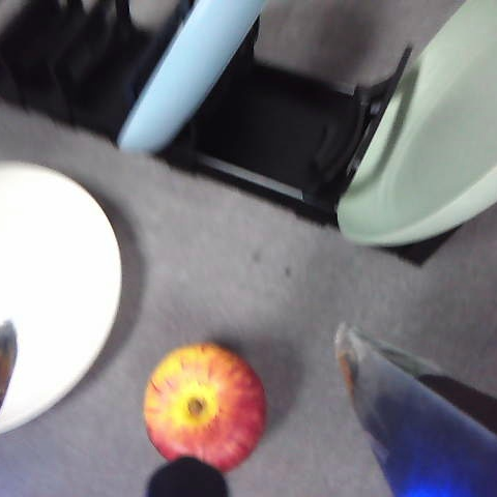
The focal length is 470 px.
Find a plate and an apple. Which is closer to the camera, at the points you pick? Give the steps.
Plate: at (0, 242), depth: about 36.4 cm
Apple: at (205, 399), depth: about 25.0 cm
Compare the depths: 25.0 < 36.4
Closer: apple
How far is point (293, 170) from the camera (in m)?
0.357
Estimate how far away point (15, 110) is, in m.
0.421
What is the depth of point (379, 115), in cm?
29.9
